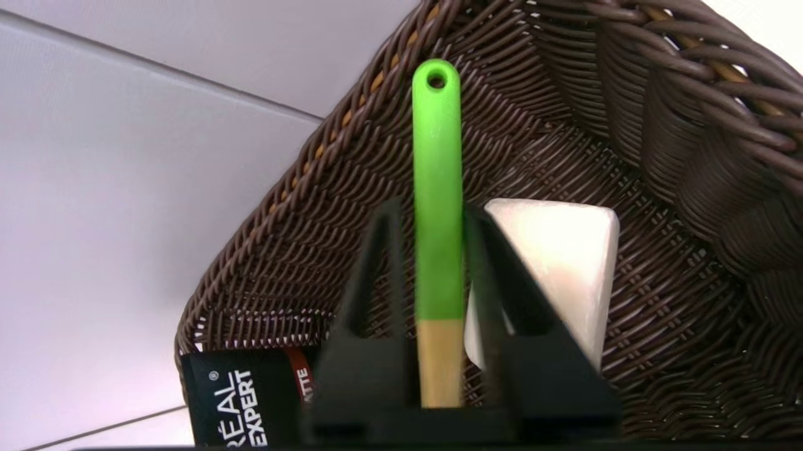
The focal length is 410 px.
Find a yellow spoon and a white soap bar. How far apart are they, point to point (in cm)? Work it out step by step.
Yellow spoon: pixel (438, 187), depth ≈ 12.2 cm
White soap bar: pixel (564, 269), depth ≈ 17.1 cm
Difference across the image ≈ 6.5 cm
Depth difference = 17.1 - 12.2 = 4.9 cm
Distance = √(difference across the image² + depth difference²) = √(6.5² + 4.9²) = 8.1 cm
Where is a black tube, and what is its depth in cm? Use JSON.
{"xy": [244, 401], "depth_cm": 17.2}
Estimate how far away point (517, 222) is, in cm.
18.6
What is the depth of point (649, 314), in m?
0.178
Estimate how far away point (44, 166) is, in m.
0.139
